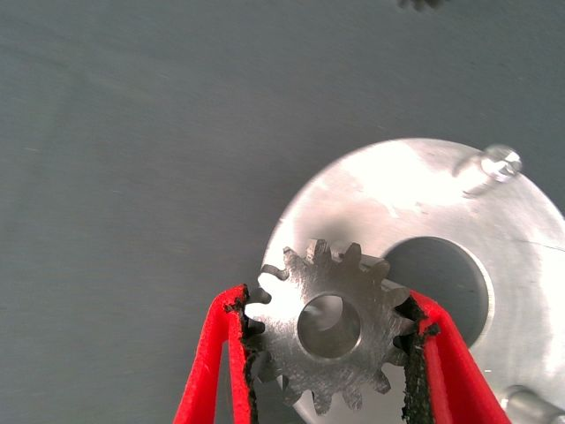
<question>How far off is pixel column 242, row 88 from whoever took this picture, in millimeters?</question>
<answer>155 millimetres</answer>
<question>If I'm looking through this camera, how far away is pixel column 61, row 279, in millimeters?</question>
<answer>140 millimetres</answer>
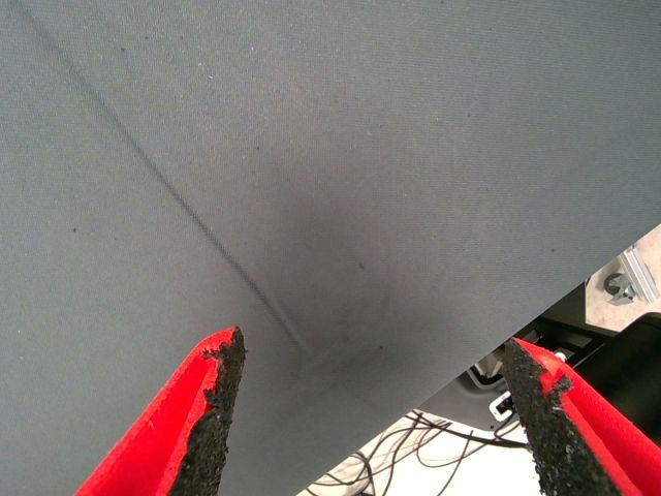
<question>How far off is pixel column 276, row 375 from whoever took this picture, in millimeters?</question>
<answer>203 millimetres</answer>
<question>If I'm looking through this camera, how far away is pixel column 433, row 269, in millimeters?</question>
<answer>207 millimetres</answer>
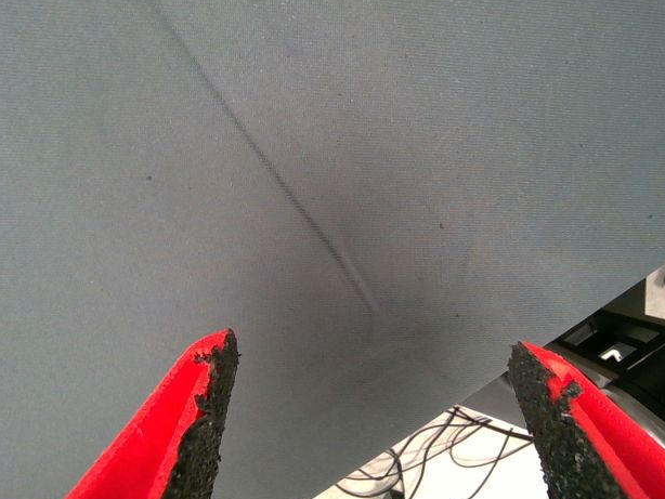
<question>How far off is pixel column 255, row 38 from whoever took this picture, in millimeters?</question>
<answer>169 millimetres</answer>
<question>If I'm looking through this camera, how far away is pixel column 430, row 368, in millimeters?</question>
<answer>210 millimetres</answer>
